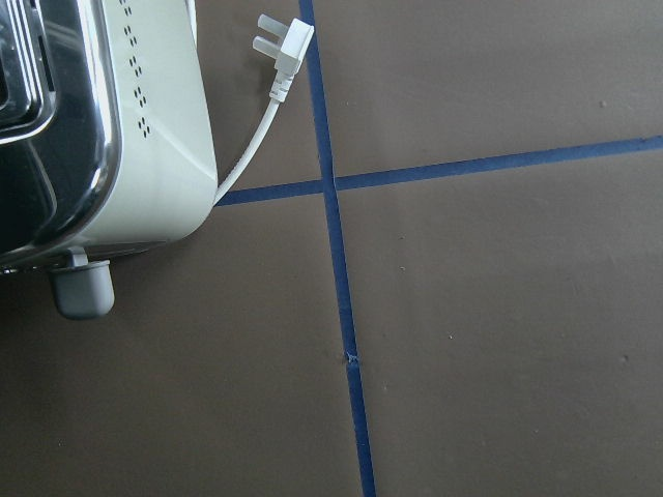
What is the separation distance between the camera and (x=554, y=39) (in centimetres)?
34.8

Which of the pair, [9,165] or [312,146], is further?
[312,146]

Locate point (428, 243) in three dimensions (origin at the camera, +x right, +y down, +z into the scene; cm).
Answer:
(7.2, -0.6, 36.0)

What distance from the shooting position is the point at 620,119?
0.351m

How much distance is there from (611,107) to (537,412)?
23.4 centimetres

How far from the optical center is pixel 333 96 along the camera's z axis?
13.93 inches

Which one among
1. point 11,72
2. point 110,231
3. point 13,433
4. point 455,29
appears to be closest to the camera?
point 11,72

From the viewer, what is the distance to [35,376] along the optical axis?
37.0cm

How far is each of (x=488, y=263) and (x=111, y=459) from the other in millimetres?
326

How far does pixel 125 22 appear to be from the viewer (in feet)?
0.667

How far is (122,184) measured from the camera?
192mm

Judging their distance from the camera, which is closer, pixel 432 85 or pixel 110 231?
pixel 110 231

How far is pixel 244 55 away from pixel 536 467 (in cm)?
38.1

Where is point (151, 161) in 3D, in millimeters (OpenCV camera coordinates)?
(-81, -41, 216)

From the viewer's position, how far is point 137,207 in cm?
21.8

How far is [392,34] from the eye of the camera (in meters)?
0.350

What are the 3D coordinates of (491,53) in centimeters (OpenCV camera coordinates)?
(11.6, -14.4, 35.0)

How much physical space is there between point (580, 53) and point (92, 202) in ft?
1.122

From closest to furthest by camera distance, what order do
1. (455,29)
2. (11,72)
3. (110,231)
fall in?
(11,72)
(110,231)
(455,29)

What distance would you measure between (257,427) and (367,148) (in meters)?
0.227

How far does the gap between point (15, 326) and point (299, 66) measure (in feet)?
0.960

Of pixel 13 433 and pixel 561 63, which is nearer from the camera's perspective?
pixel 561 63

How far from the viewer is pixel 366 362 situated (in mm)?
366
